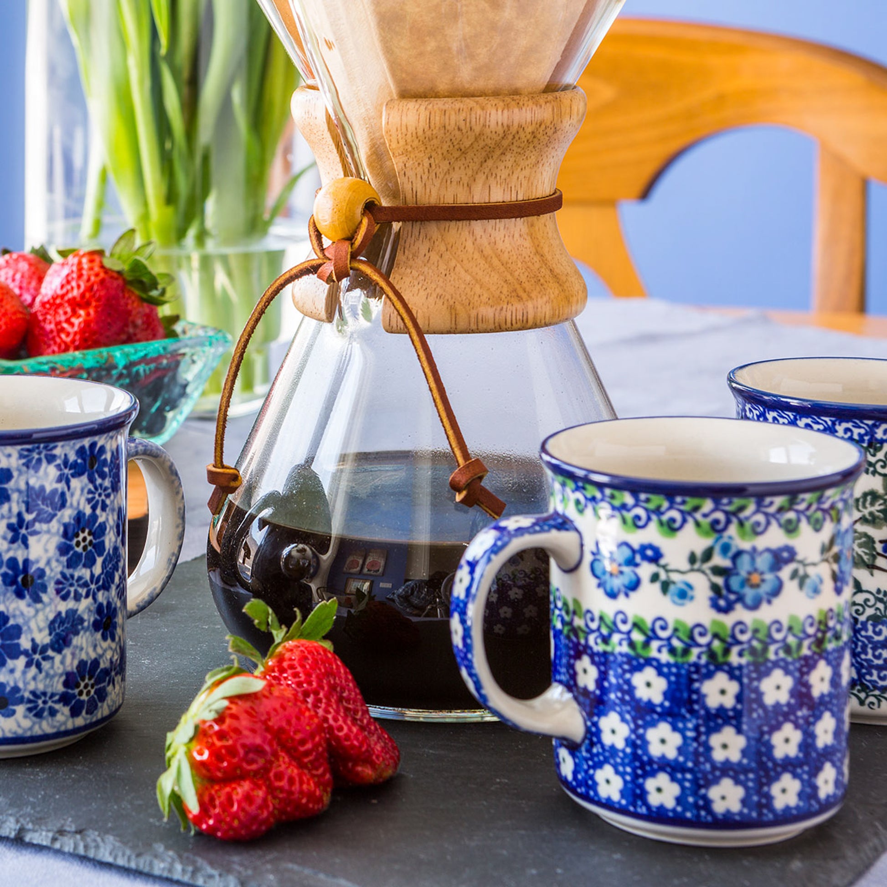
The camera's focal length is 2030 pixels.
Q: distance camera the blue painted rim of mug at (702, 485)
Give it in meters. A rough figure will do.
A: 0.50 meters.
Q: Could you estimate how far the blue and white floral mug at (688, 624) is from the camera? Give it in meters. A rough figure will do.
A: 0.51 meters.
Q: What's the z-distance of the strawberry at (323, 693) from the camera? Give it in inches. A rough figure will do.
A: 22 inches.
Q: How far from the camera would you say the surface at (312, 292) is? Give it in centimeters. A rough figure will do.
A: 63 centimeters.
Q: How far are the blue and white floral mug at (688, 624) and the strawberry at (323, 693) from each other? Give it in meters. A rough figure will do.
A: 0.10 meters.
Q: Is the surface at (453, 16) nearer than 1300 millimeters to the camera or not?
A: Yes.
